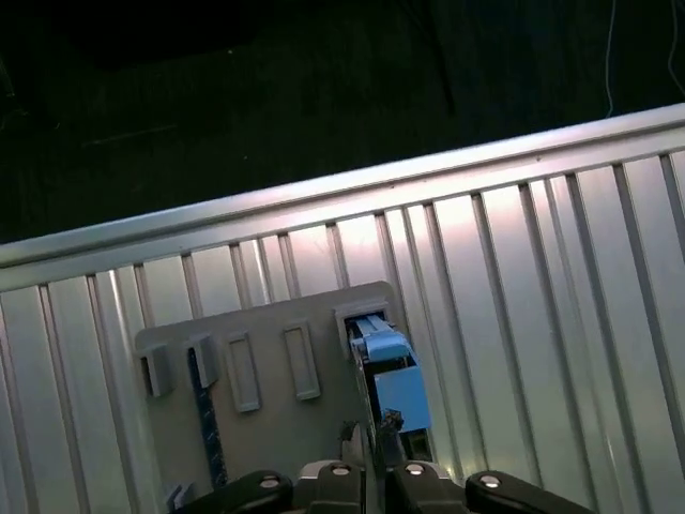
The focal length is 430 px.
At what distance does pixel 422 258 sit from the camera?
0.340 metres

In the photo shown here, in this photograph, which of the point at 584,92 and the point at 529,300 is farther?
the point at 584,92

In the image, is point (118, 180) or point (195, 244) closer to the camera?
point (195, 244)

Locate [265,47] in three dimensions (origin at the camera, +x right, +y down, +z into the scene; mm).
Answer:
(-205, -587, 1151)

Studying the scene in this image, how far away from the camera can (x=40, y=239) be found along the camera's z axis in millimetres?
336

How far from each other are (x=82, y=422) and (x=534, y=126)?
3.945 feet

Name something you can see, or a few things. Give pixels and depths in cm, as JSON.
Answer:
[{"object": "disk", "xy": [392, 368], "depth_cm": 19.0}, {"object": "holder", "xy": [268, 429], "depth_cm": 32.7}]

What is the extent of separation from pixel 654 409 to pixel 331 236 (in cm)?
29.5

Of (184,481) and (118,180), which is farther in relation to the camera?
(118,180)

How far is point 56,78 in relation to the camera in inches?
45.02

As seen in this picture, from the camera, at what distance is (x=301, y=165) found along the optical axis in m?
1.139

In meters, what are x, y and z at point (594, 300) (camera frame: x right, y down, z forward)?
(0.205, 0.030, 0.340)

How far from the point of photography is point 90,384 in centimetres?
33.4

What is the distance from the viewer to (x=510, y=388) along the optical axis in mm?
338

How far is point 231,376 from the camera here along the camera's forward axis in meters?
0.318

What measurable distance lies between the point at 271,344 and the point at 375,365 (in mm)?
152

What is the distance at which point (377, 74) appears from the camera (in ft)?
3.768

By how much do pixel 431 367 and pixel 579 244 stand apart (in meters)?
0.156
